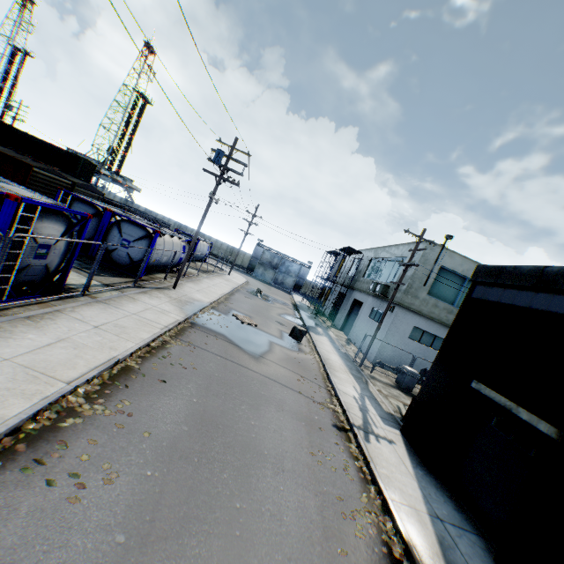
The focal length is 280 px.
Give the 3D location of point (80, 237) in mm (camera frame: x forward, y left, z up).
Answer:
(9711, 6934, 1533)

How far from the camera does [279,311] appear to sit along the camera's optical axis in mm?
27750

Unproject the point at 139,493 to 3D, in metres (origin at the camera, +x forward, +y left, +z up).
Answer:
(4.59, 2.32, -3.44)

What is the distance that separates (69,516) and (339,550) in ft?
14.7

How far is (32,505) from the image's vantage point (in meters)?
3.81

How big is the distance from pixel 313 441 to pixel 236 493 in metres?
3.42

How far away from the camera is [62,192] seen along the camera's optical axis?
15.9 meters

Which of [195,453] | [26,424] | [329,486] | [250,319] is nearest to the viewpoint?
[26,424]

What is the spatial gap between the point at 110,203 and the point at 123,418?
25837 millimetres

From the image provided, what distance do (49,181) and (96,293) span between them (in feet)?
38.4

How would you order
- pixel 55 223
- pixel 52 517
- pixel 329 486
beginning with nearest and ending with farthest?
pixel 52 517 < pixel 329 486 < pixel 55 223

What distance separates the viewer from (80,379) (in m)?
6.25

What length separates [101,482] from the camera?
14.8ft

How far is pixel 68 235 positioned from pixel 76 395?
577cm

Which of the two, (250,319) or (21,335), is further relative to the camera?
(250,319)

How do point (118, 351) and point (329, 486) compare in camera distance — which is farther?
point (118, 351)

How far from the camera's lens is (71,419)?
5379 mm

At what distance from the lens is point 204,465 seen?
569 cm

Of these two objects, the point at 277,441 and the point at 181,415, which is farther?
the point at 277,441

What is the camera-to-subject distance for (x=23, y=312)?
784cm

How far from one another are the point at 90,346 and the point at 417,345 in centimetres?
2048

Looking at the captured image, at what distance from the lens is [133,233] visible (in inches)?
636

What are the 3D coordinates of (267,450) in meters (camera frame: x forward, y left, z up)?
(6.95, 0.36, -4.16)
